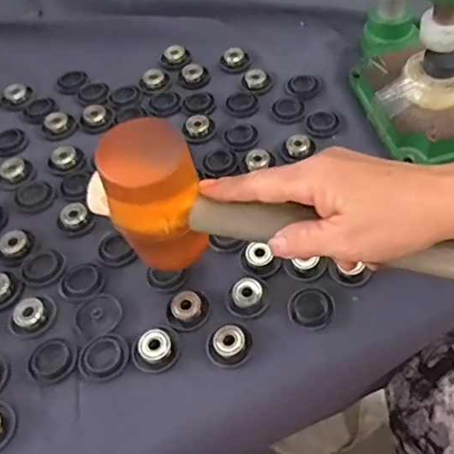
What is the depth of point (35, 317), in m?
0.41
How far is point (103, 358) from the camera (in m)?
0.39
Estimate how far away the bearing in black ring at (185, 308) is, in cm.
41.2
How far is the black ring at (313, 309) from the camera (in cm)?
41.5
